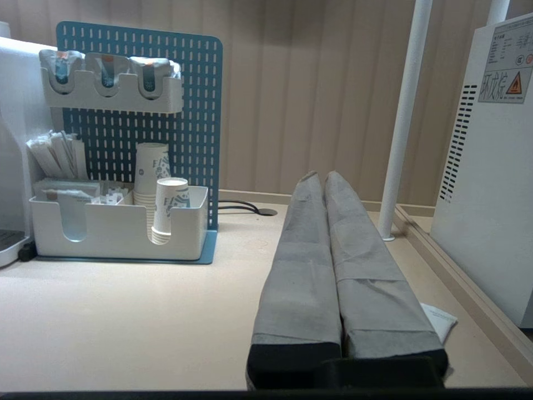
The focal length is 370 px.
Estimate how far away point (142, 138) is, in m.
0.71
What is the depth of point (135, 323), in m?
0.48
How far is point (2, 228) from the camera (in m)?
0.65
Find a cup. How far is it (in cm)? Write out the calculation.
Pixel: (173, 190)
Opposite edges: (155, 204), (189, 207)
Size in the image = √((189 - 155)² + (207 - 204)²) = 34 px
Actual size ≈ 5.6 cm
Depth = focal length · actual size / size in the image = 370 · 5.6 / 34 = 60.9 cm
